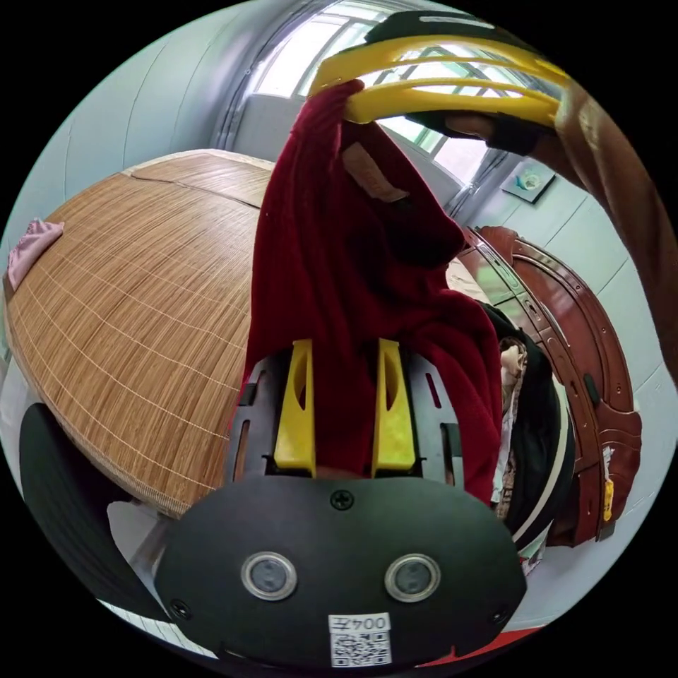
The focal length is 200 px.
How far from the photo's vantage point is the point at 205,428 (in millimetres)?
222

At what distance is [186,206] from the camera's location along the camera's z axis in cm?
42.9

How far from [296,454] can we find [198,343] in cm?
31.1

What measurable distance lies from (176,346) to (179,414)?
11.4cm

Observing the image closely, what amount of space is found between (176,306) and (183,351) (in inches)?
4.01

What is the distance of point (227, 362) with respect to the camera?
0.952 ft

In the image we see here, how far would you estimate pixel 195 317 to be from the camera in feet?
0.984

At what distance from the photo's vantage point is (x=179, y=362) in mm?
248

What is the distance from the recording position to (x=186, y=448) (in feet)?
0.626

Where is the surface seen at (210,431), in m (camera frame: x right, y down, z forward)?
(-0.181, 0.120, 0.223)

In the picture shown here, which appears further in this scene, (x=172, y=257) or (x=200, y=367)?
(x=172, y=257)

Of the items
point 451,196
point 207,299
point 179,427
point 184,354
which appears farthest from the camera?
point 451,196

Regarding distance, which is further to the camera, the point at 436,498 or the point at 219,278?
the point at 219,278

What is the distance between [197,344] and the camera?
0.908 feet

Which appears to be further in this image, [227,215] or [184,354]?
[227,215]

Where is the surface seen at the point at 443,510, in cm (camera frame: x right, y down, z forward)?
(3.0, 4.9, 4.1)

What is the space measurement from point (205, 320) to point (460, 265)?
1.734 meters

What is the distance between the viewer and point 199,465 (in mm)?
188

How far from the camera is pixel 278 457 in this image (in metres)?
0.062

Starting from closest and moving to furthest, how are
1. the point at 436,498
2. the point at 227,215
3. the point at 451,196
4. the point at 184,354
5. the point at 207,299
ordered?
the point at 436,498, the point at 184,354, the point at 207,299, the point at 227,215, the point at 451,196

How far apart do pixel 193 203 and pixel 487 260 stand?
6.169ft

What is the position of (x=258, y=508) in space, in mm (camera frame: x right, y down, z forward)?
(-24, 47, 42)

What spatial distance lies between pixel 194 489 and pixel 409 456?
0.272 meters
